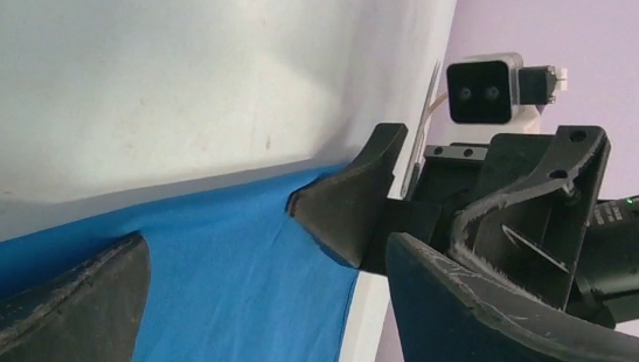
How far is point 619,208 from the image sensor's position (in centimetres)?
32.4

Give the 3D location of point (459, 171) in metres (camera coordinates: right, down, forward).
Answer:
(0.087, -0.006, 0.327)

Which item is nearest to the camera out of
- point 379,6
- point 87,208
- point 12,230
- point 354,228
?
point 12,230

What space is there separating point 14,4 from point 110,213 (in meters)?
0.059

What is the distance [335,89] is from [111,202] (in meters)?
0.190

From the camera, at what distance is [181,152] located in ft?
0.520

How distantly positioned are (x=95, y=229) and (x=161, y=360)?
0.071 m

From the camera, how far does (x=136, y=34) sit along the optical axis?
12.7 cm

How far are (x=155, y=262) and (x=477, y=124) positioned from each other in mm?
274

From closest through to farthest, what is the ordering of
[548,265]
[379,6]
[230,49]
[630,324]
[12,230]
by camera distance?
[12,230], [230,49], [548,265], [379,6], [630,324]

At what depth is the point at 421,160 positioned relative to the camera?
26.90 inches

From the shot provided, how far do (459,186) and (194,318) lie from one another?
0.641 ft

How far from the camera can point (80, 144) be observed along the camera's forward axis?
0.381ft

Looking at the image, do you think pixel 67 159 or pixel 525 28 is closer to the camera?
pixel 67 159

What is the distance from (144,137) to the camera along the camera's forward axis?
0.140 m

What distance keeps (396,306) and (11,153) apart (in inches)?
4.08

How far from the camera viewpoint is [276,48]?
0.686 feet

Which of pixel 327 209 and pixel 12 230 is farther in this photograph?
pixel 327 209

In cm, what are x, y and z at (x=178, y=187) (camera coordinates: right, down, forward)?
(-4.7, 0.2, 16.2)

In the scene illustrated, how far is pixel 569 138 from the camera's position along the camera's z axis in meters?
0.271

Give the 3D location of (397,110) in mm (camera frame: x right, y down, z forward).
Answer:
(73, -68, 492)

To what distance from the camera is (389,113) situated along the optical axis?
1.522ft
